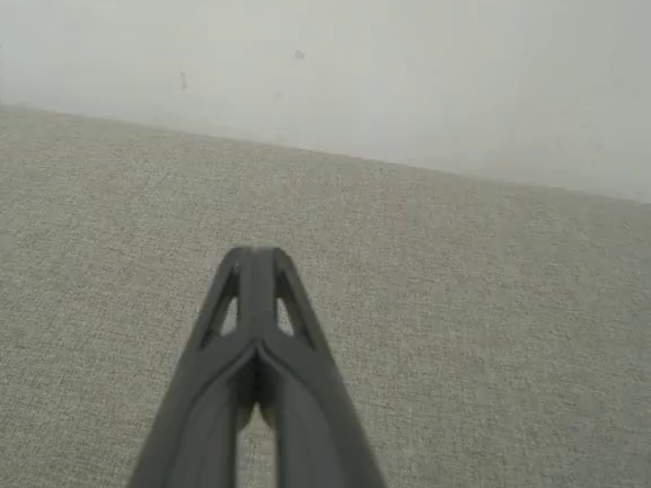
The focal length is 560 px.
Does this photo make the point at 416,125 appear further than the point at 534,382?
Yes

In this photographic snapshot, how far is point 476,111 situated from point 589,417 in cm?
36.1

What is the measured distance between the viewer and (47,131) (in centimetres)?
43.8

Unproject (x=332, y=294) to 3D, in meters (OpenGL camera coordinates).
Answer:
(0.003, -0.028, -0.323)

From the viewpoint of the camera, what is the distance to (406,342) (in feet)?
1.009

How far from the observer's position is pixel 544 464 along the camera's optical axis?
270mm

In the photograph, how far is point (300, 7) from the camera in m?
0.526

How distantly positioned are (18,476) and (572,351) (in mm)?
282

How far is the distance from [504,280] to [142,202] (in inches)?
9.41

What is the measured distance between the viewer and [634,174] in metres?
0.608

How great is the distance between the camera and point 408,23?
1.732 feet

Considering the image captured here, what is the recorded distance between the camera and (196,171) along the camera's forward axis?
411 millimetres

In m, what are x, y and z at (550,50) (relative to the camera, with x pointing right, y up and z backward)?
(0.210, 0.183, -0.534)

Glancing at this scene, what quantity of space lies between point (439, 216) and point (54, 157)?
0.290 m

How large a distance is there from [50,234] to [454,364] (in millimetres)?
241

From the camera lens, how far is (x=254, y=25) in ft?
1.775

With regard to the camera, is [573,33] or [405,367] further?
[573,33]

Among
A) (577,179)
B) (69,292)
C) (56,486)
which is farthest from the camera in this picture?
(577,179)

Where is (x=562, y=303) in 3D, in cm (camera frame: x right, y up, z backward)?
(14.1, -3.5, -35.8)

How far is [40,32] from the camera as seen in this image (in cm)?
56.4

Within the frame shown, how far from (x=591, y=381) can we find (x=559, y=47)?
13.61 inches

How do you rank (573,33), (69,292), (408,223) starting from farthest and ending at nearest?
1. (573,33)
2. (408,223)
3. (69,292)

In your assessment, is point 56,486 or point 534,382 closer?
point 56,486
